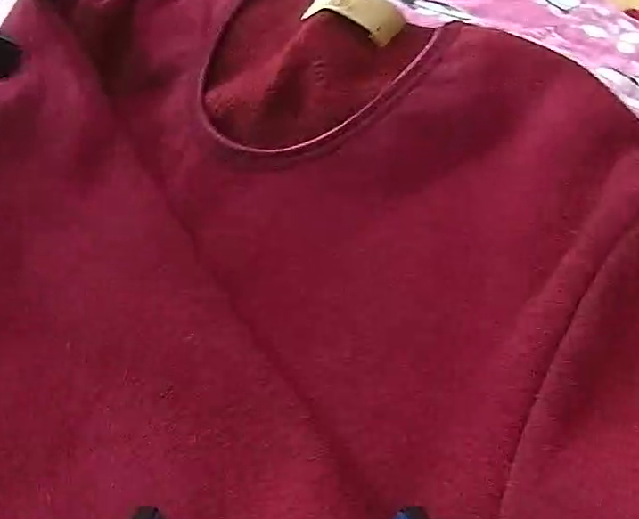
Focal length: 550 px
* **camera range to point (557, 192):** 14.9 centimeters
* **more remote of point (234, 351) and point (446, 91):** point (446, 91)
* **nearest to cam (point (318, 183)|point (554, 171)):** point (554, 171)
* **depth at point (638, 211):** 13.2 centimeters
